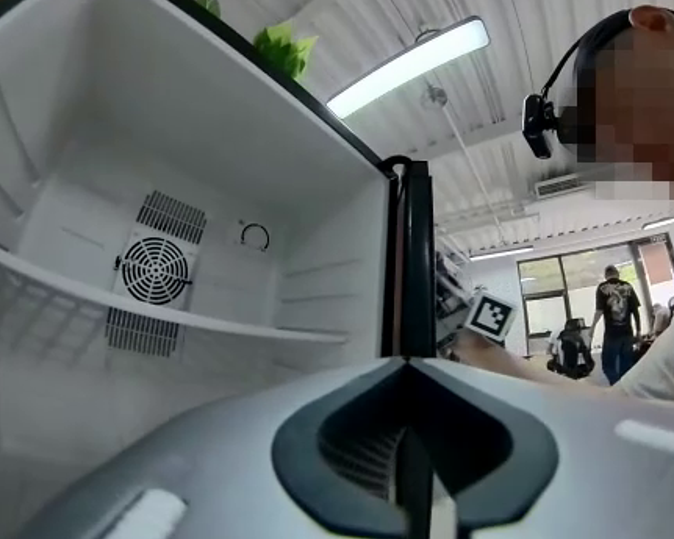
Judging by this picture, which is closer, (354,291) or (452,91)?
(354,291)

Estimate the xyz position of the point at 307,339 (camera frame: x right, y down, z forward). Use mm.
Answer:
(-27, 62, 214)

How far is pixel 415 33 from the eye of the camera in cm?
106.9

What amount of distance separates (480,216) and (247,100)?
348.4 centimetres

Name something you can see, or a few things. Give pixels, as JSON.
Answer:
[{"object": "thin white shelf", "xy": [139, 310]}]

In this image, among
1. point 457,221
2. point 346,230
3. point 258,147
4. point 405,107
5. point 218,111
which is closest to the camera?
point 218,111

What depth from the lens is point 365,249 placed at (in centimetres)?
26.1

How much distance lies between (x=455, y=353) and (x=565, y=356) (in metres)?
3.611

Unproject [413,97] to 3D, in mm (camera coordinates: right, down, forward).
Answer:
(573, -1442, 1599)

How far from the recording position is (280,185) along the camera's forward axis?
0.303 meters

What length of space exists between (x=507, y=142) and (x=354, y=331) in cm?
254.4

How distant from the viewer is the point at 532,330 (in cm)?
333.4

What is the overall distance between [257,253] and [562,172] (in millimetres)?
3258

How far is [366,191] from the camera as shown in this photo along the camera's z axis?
0.280 meters

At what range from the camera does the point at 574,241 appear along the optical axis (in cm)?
289.4

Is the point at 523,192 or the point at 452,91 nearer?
the point at 452,91

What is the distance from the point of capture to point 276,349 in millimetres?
327

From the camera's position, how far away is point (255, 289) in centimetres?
35.3
